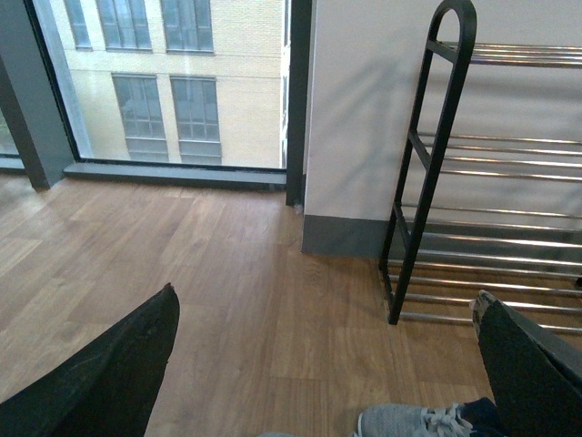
1. Where along the depth axis is the spot at <84, 147>, counting from the camera?
(a) 129.4 cm
(b) 63.7 cm
(a)
2. From where the camera is, is the spot at <223, 197> the more distant one compared to the spot at <193, 340>?
(a) Yes
(b) No
(a)
3. depth of the spot at <313, 156>
(a) 132.1 cm
(b) 77.2 cm
(b)
4. How far does the camera sit from the spot at <574, 192>?
(a) 317.0 cm
(b) 153.0 cm
(c) 73.8 cm
(d) 35.6 cm
(c)
